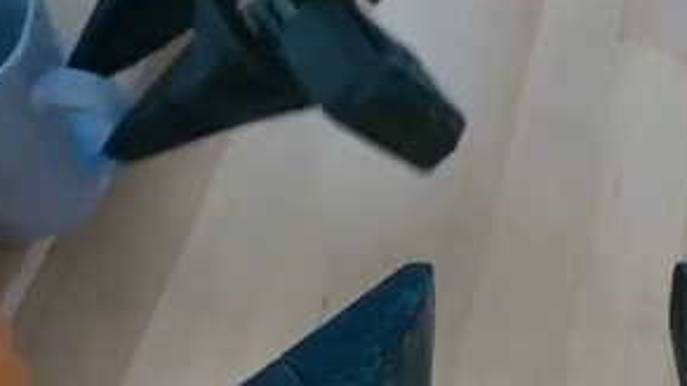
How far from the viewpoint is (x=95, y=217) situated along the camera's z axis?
407mm

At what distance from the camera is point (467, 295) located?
366 millimetres

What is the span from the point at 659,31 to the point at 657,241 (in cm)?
13.5

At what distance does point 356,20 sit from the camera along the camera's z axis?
220 mm

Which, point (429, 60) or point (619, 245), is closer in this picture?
point (619, 245)

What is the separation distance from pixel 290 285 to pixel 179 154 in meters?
0.096

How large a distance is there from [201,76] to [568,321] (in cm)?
20.7

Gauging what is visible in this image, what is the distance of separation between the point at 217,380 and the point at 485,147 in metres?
0.174

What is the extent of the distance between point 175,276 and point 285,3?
199 millimetres

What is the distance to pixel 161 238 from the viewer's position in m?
0.397

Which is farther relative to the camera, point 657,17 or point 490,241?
point 657,17

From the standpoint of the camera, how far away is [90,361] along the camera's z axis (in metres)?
0.375

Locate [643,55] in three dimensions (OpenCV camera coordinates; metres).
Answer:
(0.173, -0.079, 0.415)

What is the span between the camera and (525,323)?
14.03 inches

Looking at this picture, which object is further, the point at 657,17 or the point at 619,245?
the point at 657,17

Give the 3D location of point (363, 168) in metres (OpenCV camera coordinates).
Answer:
(0.012, -0.013, 0.402)

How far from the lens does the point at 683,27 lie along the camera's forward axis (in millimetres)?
421

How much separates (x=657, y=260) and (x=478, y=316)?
0.308ft

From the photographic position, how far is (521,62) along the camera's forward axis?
42.2 centimetres

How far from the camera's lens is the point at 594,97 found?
1.332 ft

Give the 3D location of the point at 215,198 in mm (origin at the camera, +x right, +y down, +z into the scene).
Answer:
(-62, 3, 403)
